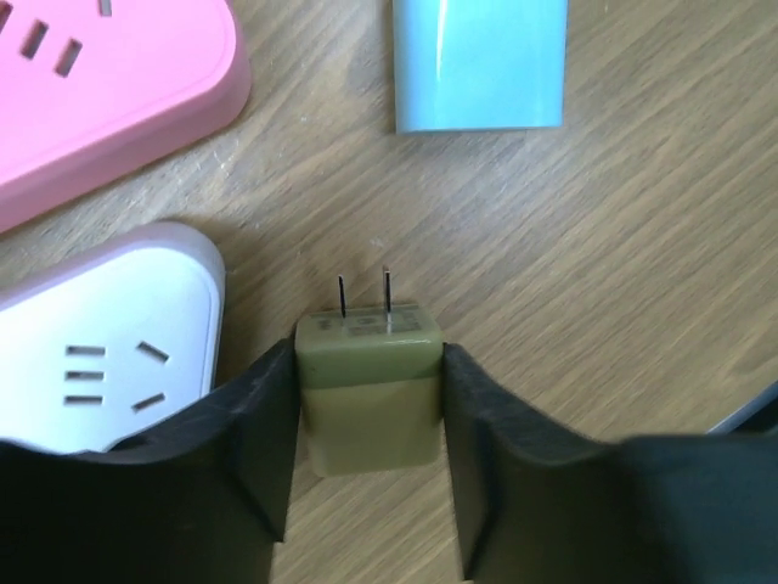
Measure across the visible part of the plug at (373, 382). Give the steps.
True size ≈ 4.9 cm
Edges: (365, 308), (383, 470)
Apparent size = √((383 − 365)² + (470 − 308)²) = 163 px
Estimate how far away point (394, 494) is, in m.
0.175
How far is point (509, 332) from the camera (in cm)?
16.3
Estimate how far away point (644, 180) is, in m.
0.156
